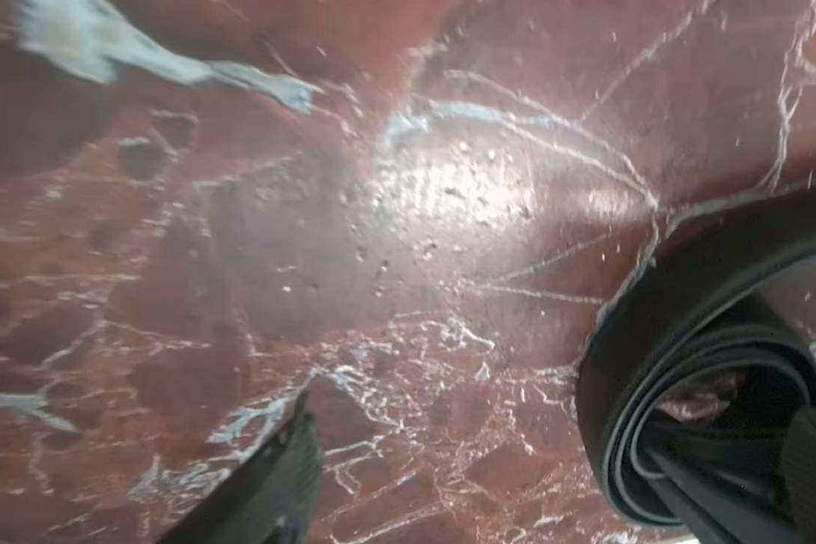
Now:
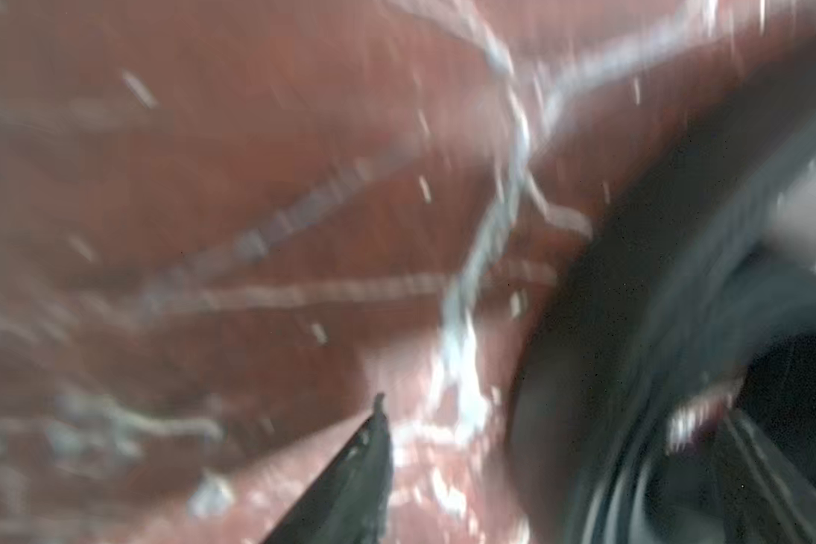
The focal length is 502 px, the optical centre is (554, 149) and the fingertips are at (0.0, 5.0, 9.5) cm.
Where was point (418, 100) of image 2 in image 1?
[611, 219]
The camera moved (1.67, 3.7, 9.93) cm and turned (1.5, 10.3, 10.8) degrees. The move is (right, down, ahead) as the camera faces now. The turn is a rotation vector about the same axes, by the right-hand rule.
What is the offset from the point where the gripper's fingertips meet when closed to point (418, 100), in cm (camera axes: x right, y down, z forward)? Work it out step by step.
In image 1: (611, 219)
Lens distortion: small, but non-square pixels can throw off triangulation
Estimated depth ≈ 9.1 cm
Right of the camera = (x - centre x) × depth / focal length = (418 - 554) × 9.1 / 502 = -2.5 cm
Down from the camera = (y - centre y) × depth / focal length = (100 - 149) × 9.1 / 502 = -0.9 cm
Offset = (right, down, depth) - fingertips = (-2.5, -0.9, 9.1) - (0.0, 5.0, 9.5) = (-2.5, -5.9, -0.4) cm
Would closing now pinch that exact spot? no
